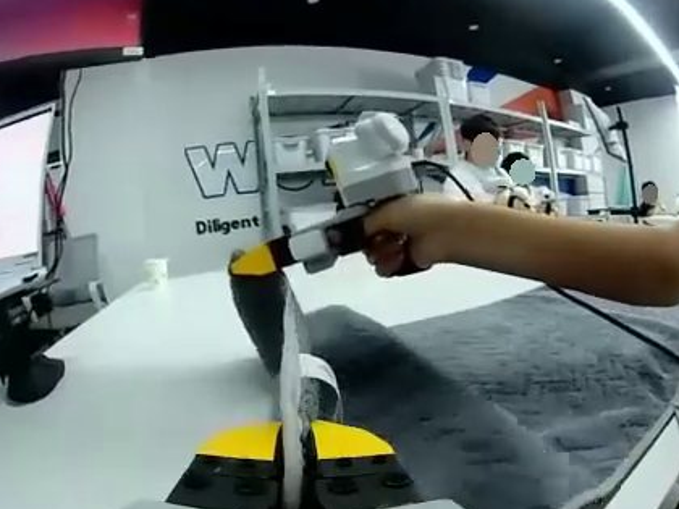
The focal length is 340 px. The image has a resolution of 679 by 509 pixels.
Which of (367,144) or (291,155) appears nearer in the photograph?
(367,144)

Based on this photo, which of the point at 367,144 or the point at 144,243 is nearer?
the point at 367,144

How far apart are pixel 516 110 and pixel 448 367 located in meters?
4.589

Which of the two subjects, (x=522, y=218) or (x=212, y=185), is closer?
(x=522, y=218)

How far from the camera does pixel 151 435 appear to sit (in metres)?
0.214

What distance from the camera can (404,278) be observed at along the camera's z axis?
2.382 feet

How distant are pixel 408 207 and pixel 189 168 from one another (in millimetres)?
2699

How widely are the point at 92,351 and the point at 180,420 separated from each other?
269 millimetres

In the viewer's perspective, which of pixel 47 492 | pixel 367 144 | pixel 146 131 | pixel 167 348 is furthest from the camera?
pixel 146 131

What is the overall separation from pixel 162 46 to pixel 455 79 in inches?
102.99

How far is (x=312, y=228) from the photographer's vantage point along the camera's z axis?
28.7 centimetres

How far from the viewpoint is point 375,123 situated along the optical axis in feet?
0.924

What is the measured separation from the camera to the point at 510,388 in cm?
24.3

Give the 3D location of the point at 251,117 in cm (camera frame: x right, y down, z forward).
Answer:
(-72.4, -118.7, 272.9)

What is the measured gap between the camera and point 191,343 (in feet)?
1.396

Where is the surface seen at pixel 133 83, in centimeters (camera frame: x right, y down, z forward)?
(-162.6, -144.6, 220.7)

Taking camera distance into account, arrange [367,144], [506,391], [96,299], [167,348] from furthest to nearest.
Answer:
[96,299], [167,348], [367,144], [506,391]

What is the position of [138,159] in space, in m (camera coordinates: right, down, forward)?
(-1.532, -0.766, 2.279)

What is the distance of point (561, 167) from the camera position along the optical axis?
338.0 cm

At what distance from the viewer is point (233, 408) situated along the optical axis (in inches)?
10.34

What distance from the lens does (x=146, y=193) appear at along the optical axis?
7.976 feet

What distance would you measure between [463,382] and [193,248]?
105.91 inches

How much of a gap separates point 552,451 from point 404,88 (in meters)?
3.619
